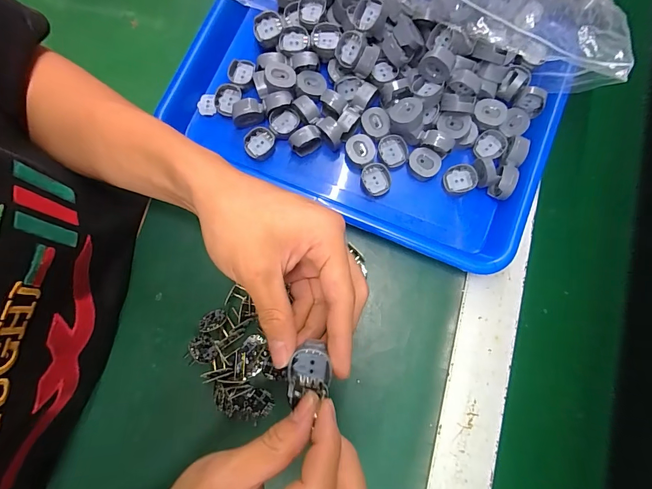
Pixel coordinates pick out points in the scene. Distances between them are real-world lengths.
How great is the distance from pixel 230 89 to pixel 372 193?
0.544ft

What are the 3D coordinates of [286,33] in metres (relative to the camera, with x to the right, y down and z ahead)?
(-0.037, -0.196, 0.334)

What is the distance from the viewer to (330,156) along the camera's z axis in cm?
34.5

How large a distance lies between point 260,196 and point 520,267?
0.243 m

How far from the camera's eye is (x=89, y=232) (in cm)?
25.8

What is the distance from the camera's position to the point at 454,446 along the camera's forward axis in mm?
292

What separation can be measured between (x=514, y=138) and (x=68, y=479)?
0.471 metres

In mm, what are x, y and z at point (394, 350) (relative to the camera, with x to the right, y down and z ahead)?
(58, 91, 307)

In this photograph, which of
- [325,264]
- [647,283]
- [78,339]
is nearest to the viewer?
[325,264]

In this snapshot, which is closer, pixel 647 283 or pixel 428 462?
pixel 428 462

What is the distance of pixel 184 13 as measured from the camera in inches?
46.71

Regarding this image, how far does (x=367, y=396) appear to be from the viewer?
0.989ft

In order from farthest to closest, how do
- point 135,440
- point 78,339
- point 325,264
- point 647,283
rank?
1. point 647,283
2. point 135,440
3. point 78,339
4. point 325,264

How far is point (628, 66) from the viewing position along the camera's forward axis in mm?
276

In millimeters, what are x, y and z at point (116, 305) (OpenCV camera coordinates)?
(-183, 53, 313)

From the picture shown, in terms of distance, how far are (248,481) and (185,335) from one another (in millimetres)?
167

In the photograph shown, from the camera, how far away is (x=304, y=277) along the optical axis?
0.237 metres

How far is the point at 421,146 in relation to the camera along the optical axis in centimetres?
32.1

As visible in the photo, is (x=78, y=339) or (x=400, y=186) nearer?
(x=78, y=339)

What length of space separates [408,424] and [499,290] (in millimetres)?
138

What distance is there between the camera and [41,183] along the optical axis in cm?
22.6

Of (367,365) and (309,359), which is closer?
(309,359)

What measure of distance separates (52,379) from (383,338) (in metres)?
0.245
